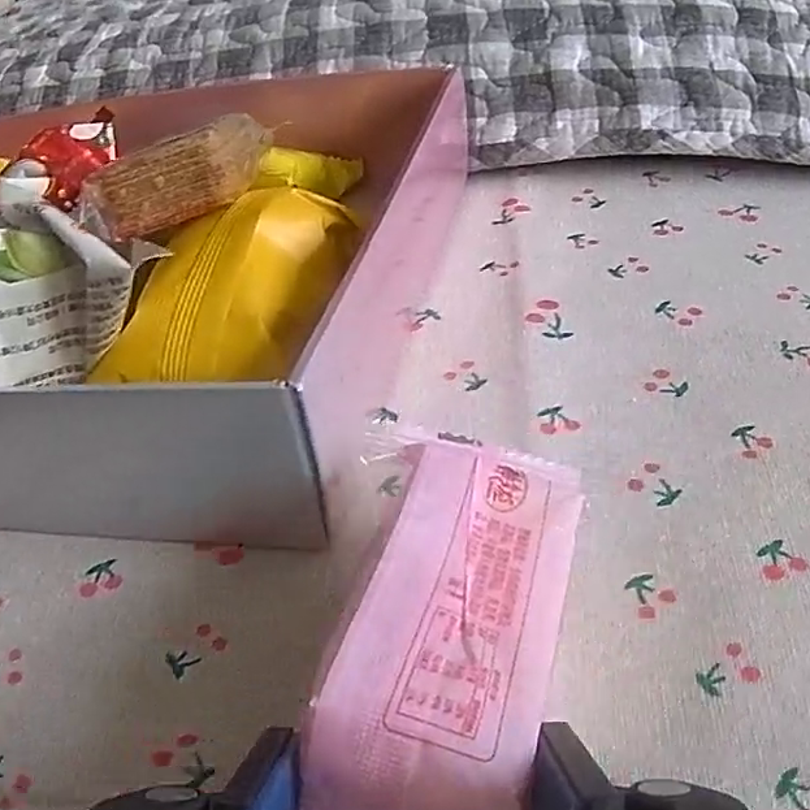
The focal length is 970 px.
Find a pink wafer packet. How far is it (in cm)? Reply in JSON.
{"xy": [464, 629], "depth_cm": 14.0}
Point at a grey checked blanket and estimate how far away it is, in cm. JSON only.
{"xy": [749, 8], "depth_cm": 32.2}
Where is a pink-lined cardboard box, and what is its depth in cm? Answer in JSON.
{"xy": [7, 477], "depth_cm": 21.7}
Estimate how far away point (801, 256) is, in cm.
28.3
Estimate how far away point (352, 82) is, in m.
0.322
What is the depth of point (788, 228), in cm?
29.9
